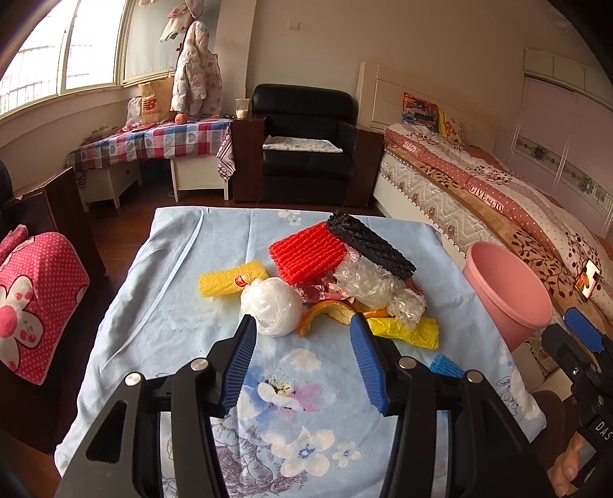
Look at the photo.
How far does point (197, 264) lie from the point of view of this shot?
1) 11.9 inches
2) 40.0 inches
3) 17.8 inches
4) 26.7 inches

1

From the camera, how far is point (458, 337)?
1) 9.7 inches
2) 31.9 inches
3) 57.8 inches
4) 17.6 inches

1

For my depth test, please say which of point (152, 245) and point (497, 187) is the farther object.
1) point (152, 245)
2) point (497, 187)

2

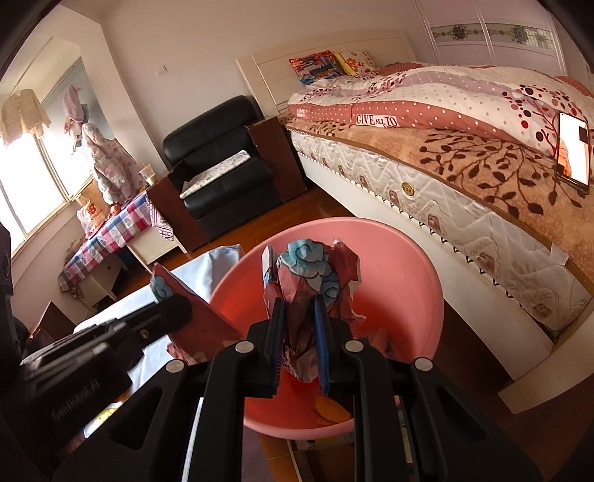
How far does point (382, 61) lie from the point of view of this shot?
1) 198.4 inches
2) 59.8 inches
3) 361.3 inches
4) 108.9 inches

2

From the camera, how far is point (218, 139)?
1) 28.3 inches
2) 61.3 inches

2

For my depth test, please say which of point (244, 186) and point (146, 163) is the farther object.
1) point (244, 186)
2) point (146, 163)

2

